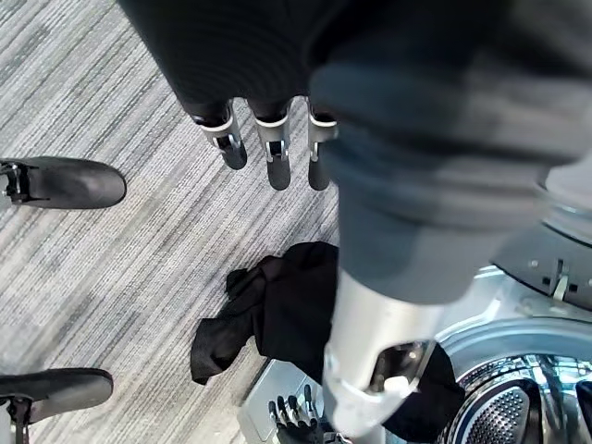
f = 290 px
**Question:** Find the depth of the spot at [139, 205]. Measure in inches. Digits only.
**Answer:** 16.4

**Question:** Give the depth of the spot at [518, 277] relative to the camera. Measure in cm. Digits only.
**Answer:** 34.3

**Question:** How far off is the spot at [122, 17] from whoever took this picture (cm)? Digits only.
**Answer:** 36.5

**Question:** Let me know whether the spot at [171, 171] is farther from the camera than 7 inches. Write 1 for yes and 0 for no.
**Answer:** 1

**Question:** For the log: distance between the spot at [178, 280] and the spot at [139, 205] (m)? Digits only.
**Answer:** 0.129

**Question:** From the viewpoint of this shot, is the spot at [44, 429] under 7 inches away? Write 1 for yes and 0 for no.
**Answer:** 0

